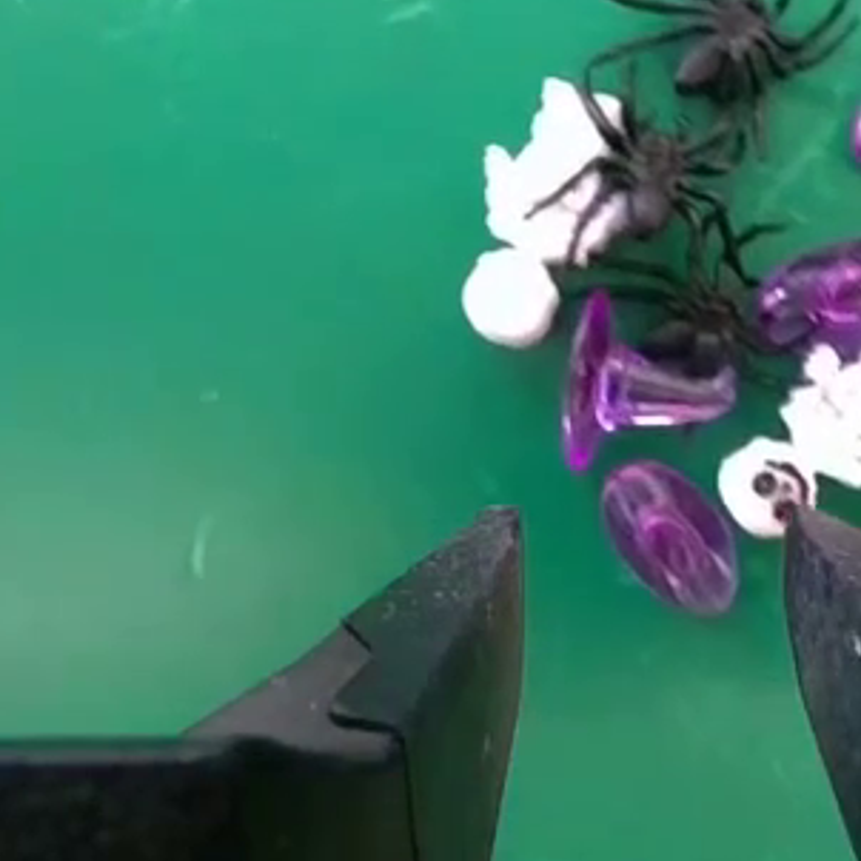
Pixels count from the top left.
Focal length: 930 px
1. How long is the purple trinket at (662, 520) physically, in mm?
25 millimeters, roughly.
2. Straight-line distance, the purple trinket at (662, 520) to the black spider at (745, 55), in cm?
Around 6.5 centimeters.
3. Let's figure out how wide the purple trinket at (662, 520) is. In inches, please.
About 0.6 inches.
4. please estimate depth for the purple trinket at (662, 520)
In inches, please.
5.0 inches, roughly.
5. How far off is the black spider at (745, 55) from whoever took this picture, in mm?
126 millimeters or so.
